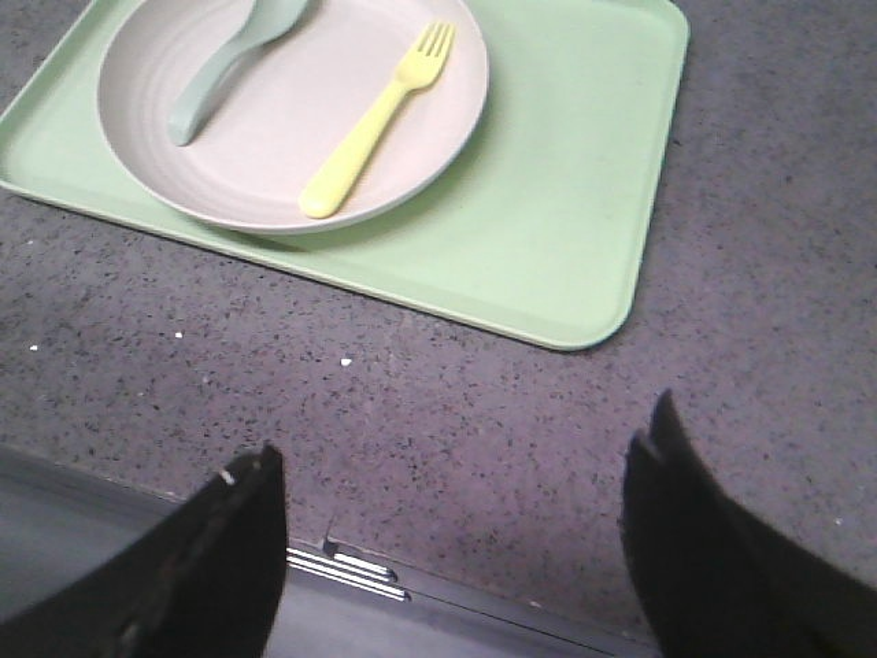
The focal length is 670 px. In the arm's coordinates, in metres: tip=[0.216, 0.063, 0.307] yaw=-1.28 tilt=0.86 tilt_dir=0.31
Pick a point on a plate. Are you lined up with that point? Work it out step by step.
Plate: pixel (293, 96)
Where the gripper would land if lowered straight down: (464, 609)
Offset right in the picture ≈ -0.096 m
Offset up in the picture ≈ 0.287 m
Picture right, in the arm's axes = (cos(yaw), sin(yaw)) = (cos(-1.28), sin(-1.28)) = (0.287, -0.958)
Picture up, in the arm's axes = (-sin(yaw), cos(yaw)) = (0.958, 0.287)
Move = offset right × picture right + offset up × picture up = -0.096 × (0.287, -0.958) + 0.287 × (0.958, 0.287) = (0.247, 0.174) m
Goal = tip + move = (0.216, 0.063) + (0.247, 0.174) = (0.463, 0.237) m
Distance to move = √(0.247² + 0.174²) = 0.302 m
Lined up (within 0.02 m)? 0.302 ≥ 0.02, so no
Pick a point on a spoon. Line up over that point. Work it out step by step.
Spoon: pixel (184, 119)
Where the gripper would land if lowered straight down: (464, 609)
Offset right in the picture ≈ -0.154 m
Offset up in the picture ≈ 0.260 m
Picture right, in the arm's axes = (cos(yaw), sin(yaw)) = (cos(-1.28), sin(-1.28)) = (0.287, -0.958)
Picture up, in the arm's axes = (-sin(yaw), cos(yaw)) = (0.958, 0.287)
Move = offset right × picture right + offset up × picture up = -0.154 × (0.287, -0.958) + 0.260 × (0.958, 0.287) = (0.205, 0.222) m
Goal = tip + move = (0.216, 0.063) + (0.205, 0.222) = (0.421, 0.285) m
Distance to move = √(0.205² + 0.222²) = 0.302 m
Lined up before the move (within 0.02 m)? 0.302 ≥ 0.02, so no
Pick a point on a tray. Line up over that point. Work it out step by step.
Tray: pixel (522, 246)
Where the gripper would land if lowered straight down: (464, 609)
Offset right in the picture ≈ 0.037 m
Offset up in the picture ≈ 0.181 m
Picture right, in the arm's axes = (cos(yaw), sin(yaw)) = (cos(-1.28), sin(-1.28)) = (0.287, -0.958)
Picture up, in the arm's axes = (-sin(yaw), cos(yaw)) = (0.958, 0.287)
Move = offset right × picture right + offset up × picture up = 0.037 × (0.287, -0.958) + 0.181 × (0.958, 0.287) = (0.184, 0.017) m
Goal = tip + move = (0.216, 0.063) + (0.184, 0.017) = (0.400, 0.080) m
Distance to move = √(0.184² + 0.017²) = 0.185 m
Lined up before the move (within 0.02 m)? 0.185 ≥ 0.02, so no
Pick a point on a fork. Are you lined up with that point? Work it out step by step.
Fork: pixel (421, 65)
Where the gripper would land if lowered straight down: (464, 609)
Offset right in the picture ≈ -0.017 m
Offset up in the picture ≈ 0.309 m
Picture right, in the arm's axes = (cos(yaw), sin(yaw)) = (cos(-1.28), sin(-1.28)) = (0.287, -0.958)
Picture up, in the arm's axes = (-sin(yaw), cos(yaw)) = (0.958, 0.287)
Move = offset right × picture right + offset up × picture up = -0.017 × (0.287, -0.958) + 0.309 × (0.958, 0.287) = (0.291, 0.105) m
Goal = tip + move = (0.216, 0.063) + (0.291, 0.105) = (0.507, 0.168) m
Distance to move = √(0.291² + 0.105²) = 0.309 m
Lined up (within 0.02 m)? 0.309 ≥ 0.02, so no
